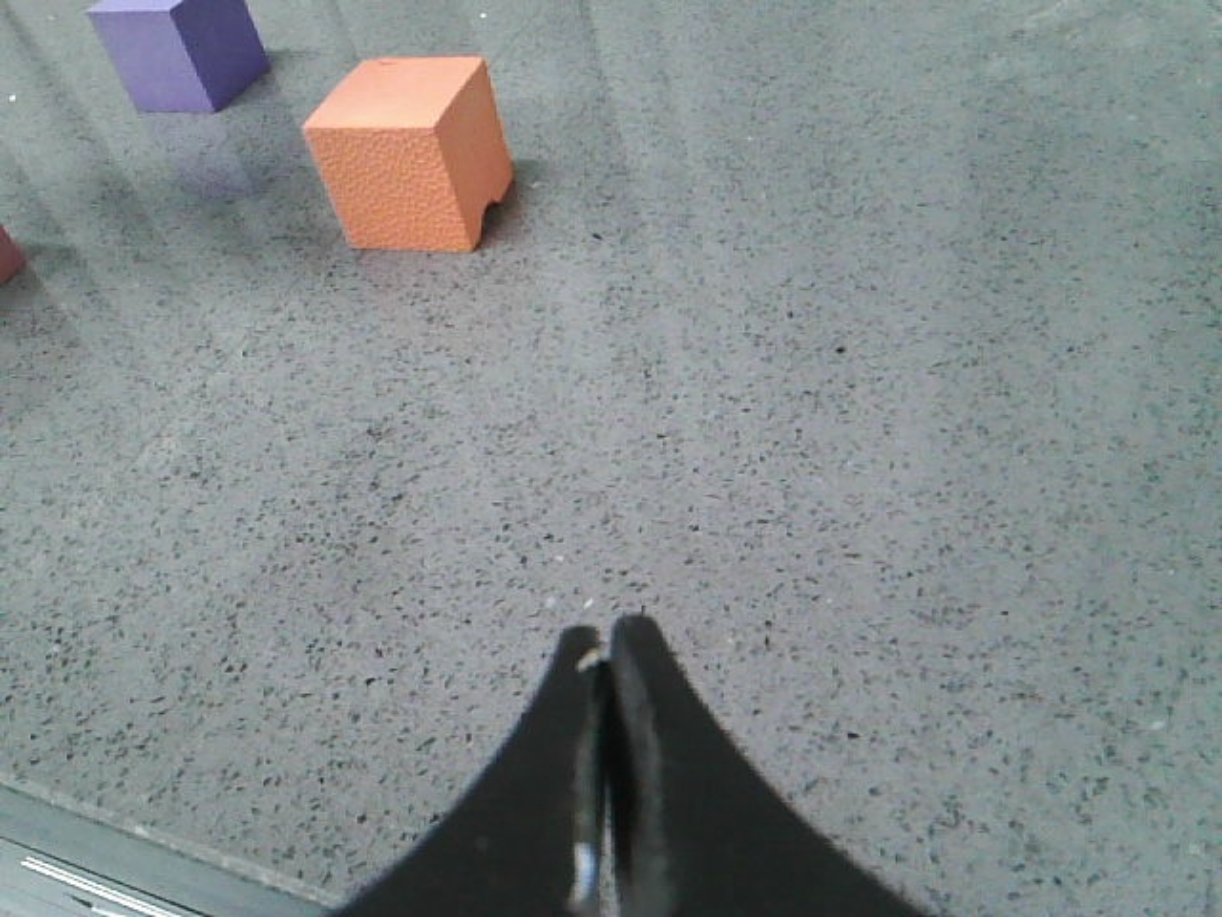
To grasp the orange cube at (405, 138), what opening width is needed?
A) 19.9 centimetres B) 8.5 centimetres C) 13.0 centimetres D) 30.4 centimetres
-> B) 8.5 centimetres
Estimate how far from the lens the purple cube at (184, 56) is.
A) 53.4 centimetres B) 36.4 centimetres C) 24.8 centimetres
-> A) 53.4 centimetres
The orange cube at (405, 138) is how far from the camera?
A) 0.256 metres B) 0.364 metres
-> B) 0.364 metres
